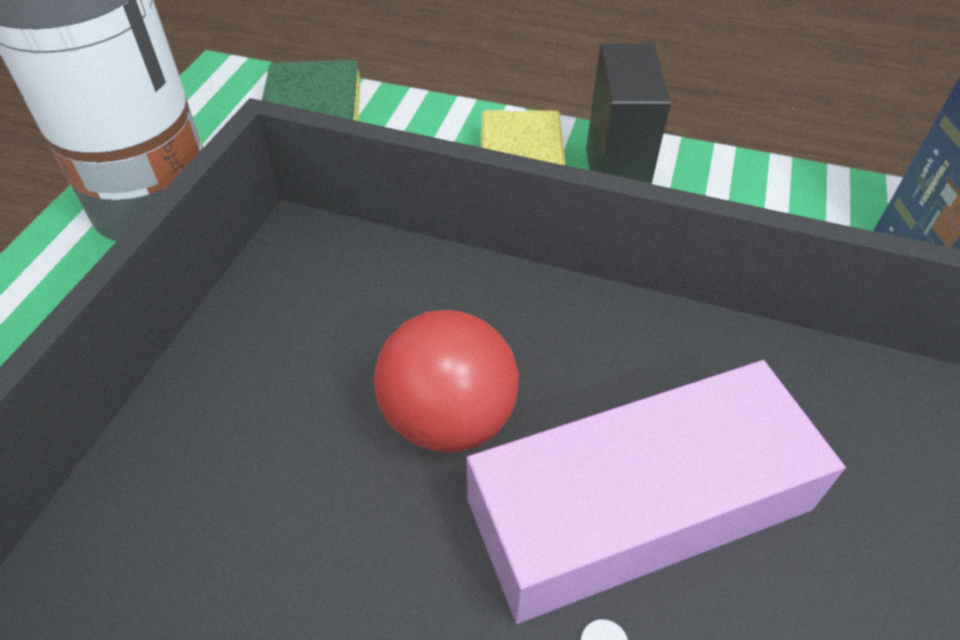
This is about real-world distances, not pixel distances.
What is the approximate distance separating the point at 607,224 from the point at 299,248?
8.03 inches

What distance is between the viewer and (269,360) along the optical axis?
0.440m

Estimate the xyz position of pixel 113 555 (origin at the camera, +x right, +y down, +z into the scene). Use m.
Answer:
(-0.179, 0.115, 0.365)

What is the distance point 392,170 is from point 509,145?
103 mm

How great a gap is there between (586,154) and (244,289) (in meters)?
0.271

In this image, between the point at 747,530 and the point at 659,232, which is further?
the point at 659,232

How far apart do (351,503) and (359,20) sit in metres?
2.038

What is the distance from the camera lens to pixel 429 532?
1.223ft

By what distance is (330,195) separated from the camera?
51.0cm

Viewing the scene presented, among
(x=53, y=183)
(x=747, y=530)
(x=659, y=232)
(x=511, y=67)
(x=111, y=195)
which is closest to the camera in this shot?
(x=747, y=530)

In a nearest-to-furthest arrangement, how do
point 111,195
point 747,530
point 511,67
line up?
point 747,530 < point 111,195 < point 511,67

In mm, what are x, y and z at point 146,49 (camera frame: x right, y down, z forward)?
(-191, -155, 427)

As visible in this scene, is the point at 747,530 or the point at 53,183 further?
the point at 53,183

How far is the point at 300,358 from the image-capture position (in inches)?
17.37

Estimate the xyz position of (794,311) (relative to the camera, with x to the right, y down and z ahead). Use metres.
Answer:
(0.190, -0.005, 0.451)

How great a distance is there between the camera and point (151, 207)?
419 mm

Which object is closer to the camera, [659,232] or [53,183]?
[659,232]

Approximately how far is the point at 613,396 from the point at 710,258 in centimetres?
10.1

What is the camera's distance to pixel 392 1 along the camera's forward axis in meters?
2.229

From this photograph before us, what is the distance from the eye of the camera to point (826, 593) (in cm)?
35.4

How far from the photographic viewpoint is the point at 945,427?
0.413 meters

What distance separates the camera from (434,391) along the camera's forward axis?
1.149ft

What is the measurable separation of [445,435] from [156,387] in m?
0.182
